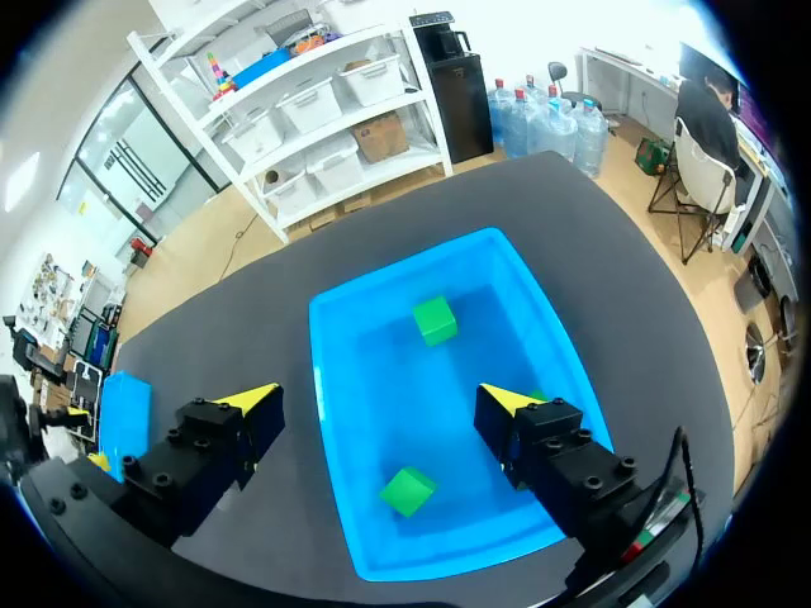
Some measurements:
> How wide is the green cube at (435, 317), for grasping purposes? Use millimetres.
Approximately 29 mm.
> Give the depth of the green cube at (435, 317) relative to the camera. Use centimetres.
Approximately 21.7 cm.
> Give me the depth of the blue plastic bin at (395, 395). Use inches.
Approximately 8.7 in.
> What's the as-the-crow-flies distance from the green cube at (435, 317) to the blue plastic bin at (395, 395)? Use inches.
Approximately 3.0 in.
